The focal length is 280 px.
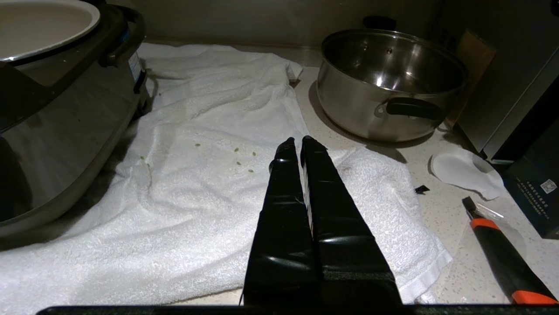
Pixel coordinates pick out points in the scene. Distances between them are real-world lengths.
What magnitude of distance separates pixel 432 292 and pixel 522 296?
8.6 cm

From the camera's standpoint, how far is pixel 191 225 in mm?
338

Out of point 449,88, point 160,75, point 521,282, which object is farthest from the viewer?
point 160,75

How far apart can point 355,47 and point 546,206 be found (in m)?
0.403

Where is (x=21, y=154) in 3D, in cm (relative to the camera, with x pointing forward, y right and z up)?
(24.5, -22.7, 0.3)

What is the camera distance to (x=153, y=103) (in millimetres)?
492

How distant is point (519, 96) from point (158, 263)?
50.7cm

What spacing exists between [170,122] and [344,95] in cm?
28.6

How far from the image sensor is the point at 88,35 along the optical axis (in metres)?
0.328

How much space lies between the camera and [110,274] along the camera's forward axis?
292mm

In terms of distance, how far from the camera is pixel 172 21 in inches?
25.17

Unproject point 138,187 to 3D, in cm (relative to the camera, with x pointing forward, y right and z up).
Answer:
(37.0, -18.8, -3.8)

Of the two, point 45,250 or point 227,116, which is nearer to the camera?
point 45,250

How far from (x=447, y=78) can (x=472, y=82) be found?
0.129 feet

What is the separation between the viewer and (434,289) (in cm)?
30.8

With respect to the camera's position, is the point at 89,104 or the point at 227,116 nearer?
the point at 89,104

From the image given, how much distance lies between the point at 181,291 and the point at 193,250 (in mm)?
44

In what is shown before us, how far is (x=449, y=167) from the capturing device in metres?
0.447

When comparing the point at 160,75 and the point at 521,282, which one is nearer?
the point at 521,282

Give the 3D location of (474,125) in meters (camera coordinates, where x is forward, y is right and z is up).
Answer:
(0.463, 0.320, 0.055)

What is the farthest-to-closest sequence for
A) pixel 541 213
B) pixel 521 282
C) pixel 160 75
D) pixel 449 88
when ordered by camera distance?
1. pixel 160 75
2. pixel 449 88
3. pixel 541 213
4. pixel 521 282

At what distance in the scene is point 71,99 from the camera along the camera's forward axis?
0.936 feet

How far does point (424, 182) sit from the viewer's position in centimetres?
42.5
